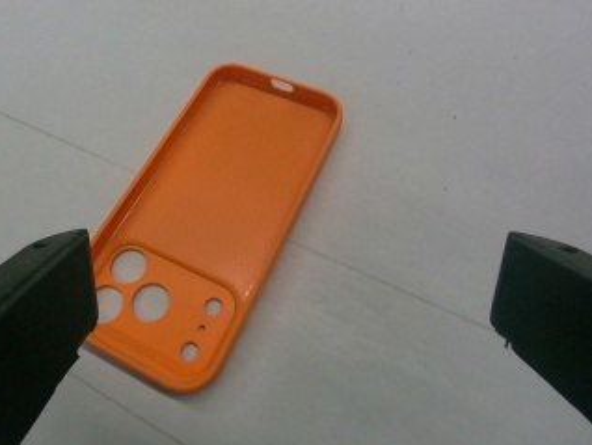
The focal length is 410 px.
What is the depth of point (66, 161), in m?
0.210
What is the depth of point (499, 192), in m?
0.186
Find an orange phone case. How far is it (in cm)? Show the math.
Pixel: (203, 213)
Opposite edges: (128, 365), (269, 75)
Apparent size = √((269 − 128)² + (365 − 75)²) = 322 px
Real size ≈ 15.7 cm
Distance = focal length × real size / apparent size = 410 × 15.7 / 322 = 20.0 cm
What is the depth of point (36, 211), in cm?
19.9
